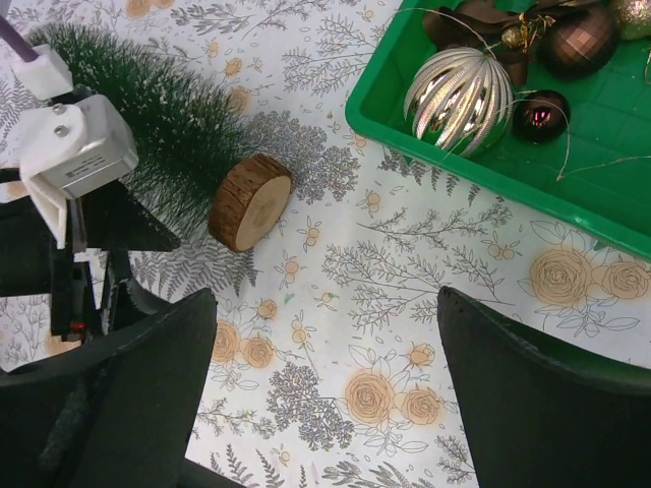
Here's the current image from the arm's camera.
<question>Quick one: depth of the spot at (x=583, y=308)? Roughly is fine. Answer in a sentence.</question>
<answer>The spot at (x=583, y=308) has a depth from the camera of 0.28 meters.</answer>
<question>Please report the distance between the lens and the spot at (x=566, y=67). Roughly is fine. Answer in a sentence.</question>
<answer>The spot at (x=566, y=67) appears at a camera distance of 0.27 meters.</answer>
<question>The spot at (x=277, y=64) or the spot at (x=150, y=327): which one is nearer the camera? Answer in a sentence.</question>
<answer>Looking at the spot at (x=277, y=64) and the spot at (x=150, y=327), the camera sits closer to the spot at (x=150, y=327).</answer>
<question>Could you tell me how far apart the spot at (x=277, y=64) and the spot at (x=333, y=180) really are? Roughly is fine. Answer in a sentence.</question>
<answer>The direct distance between the spot at (x=277, y=64) and the spot at (x=333, y=180) works out to 0.14 meters.</answer>
<question>How far is the spot at (x=566, y=67) located from the spot at (x=343, y=432)? Roughly is fine. Answer in a sentence.</question>
<answer>Taking depth into account, the spot at (x=566, y=67) and the spot at (x=343, y=432) are 0.32 meters apart.</answer>
<question>Give an estimate of the distance between the spot at (x=583, y=308) and the spot at (x=150, y=327). Roughly is fine. Answer in a sentence.</question>
<answer>Measured in 3D, the distance from the spot at (x=583, y=308) to the spot at (x=150, y=327) is 0.29 meters.</answer>
<question>Looking at this photo, what's the depth of the spot at (x=343, y=432)? Roughly is fine. Answer in a sentence.</question>
<answer>The range from the camera to the spot at (x=343, y=432) is 0.32 meters.</answer>
